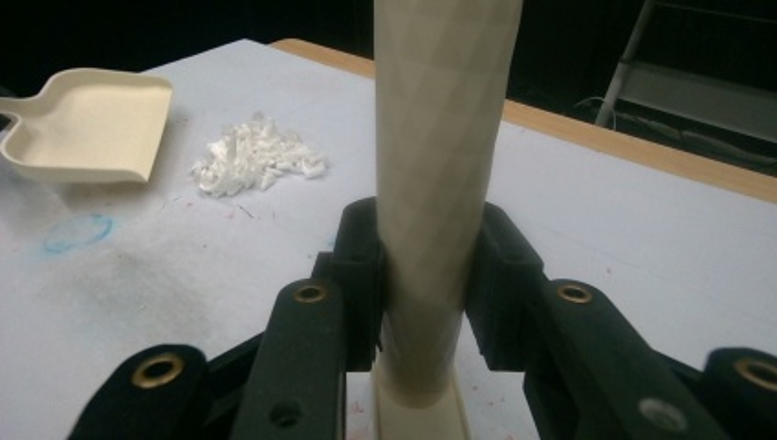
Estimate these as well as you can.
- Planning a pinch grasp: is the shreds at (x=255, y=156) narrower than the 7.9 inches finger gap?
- Yes.
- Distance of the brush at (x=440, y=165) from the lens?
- The brush at (x=440, y=165) lies at roughly 2.8 inches from the camera.
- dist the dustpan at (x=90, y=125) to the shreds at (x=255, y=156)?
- From the dustpan at (x=90, y=125) to the shreds at (x=255, y=156) it is 6.3 inches.
